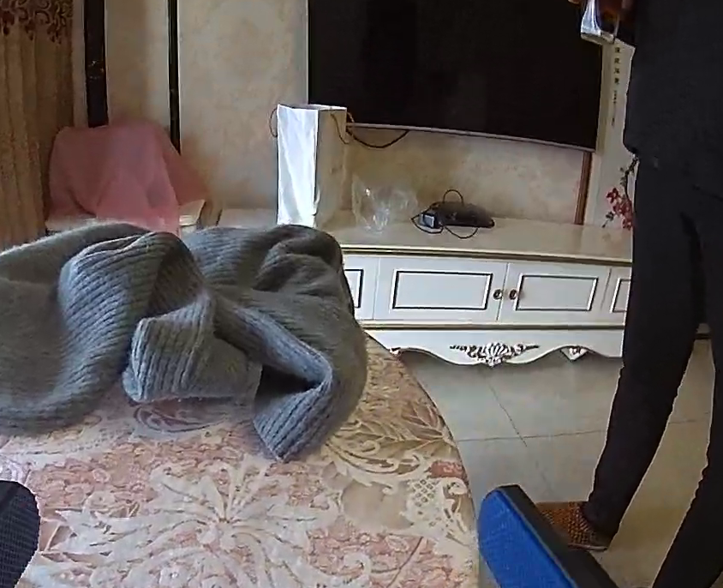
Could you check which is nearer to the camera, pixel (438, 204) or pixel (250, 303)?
Pixel (250, 303).
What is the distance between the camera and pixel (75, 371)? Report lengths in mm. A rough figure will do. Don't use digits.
Three hundred forty-one millimetres.
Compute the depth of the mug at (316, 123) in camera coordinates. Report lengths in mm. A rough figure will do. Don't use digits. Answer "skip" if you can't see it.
skip
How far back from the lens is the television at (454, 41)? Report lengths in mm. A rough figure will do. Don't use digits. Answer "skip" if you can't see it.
One thousand eight hundred seventy-two millimetres.
